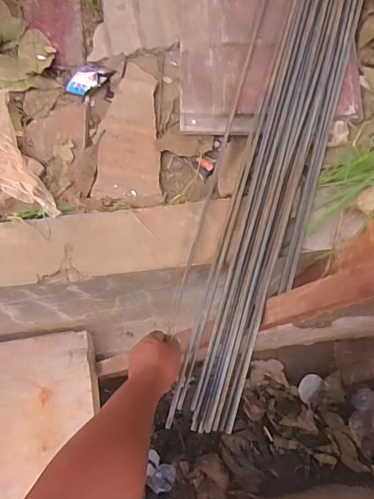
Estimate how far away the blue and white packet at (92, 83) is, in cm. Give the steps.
Opposite edges: (66, 92), (106, 68)
Actual span ≈ 8.8 cm
Span in the image = √((106 - 66)² + (92 - 68)²) = 47 px
Focal length ≈ 420 px
Depth = focal length · actual span / span in the image = 420 · 8.8 / 47 = 78.6 cm
